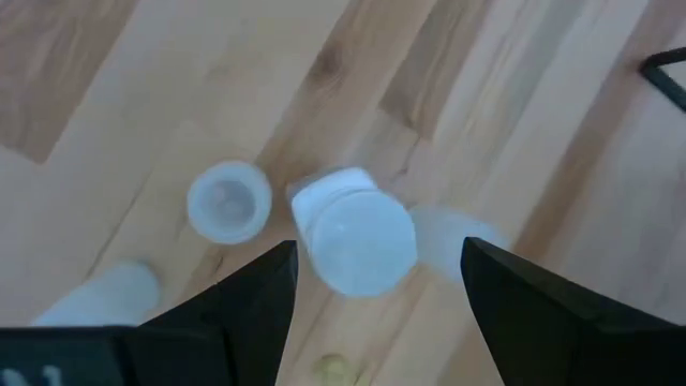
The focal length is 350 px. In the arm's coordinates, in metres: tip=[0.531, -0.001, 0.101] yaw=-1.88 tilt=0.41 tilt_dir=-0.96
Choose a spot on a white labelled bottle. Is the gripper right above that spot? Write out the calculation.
White labelled bottle: at (354, 241)
Going straight down, the gripper lands at: (363, 244)
Offset right in the image: about -0.003 m
Offset up in the image: about 0.001 m
Image right, in the arm's axes = (cos(yaw), sin(yaw)) = (cos(-1.88), sin(-1.88)) = (-0.304, -0.953)
Image up, in the arm's axes = (-sin(yaw), cos(yaw)) = (0.953, -0.304)
Move = offset right * image right + offset up * image up = -0.003 * (-0.304, -0.953) + 0.001 * (0.953, -0.304) = (0.002, 0.003) m
New position = tip + move = (0.531, -0.001) + (0.002, 0.003) = (0.533, 0.002) m
Length of the move = sqrt(0.002^2 + 0.003^2) = 0.004 m
Lined up (within 0.02 m)? 0.004 < 0.02, so yes
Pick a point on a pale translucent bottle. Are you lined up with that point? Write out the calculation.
Pale translucent bottle: at (228, 201)
Going straight down, the gripper lands at: (363, 244)
Offset right in the image: about -0.048 m
Offset up in the image: about 0.015 m
Image right, in the arm's axes = (cos(yaw), sin(yaw)) = (cos(-1.88), sin(-1.88)) = (-0.304, -0.953)
Image up, in the arm's axes = (-sin(yaw), cos(yaw)) = (0.953, -0.304)
Move = offset right * image right + offset up * image up = -0.048 * (-0.304, -0.953) + 0.015 * (0.953, -0.304) = (0.029, 0.041) m
New position = tip + move = (0.531, -0.001) + (0.029, 0.041) = (0.560, 0.040) m
Length of the move = sqrt(0.029^2 + 0.041^2) = 0.050 m
Lined up (within 0.02 m)? 0.050 >= 0.02, so no
